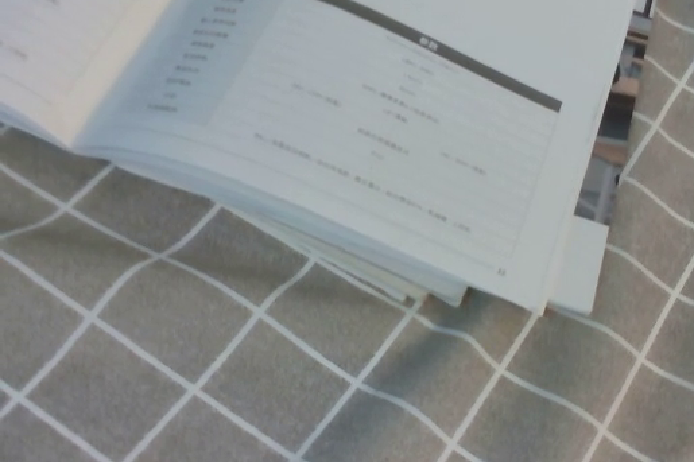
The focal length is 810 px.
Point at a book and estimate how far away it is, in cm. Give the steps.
Pixel: (399, 120)
Edges: (50, 142), (593, 142)
Size in pixels = 593 - 50 = 543 px
True size ≈ 23.4 cm
Distance = focal length × true size / size in pixels = 810 × 23.4 / 543 = 34.9 cm
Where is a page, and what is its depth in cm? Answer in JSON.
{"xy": [73, 26], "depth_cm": 35.2}
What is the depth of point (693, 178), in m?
0.390
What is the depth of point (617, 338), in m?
0.342
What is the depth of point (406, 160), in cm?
34.5
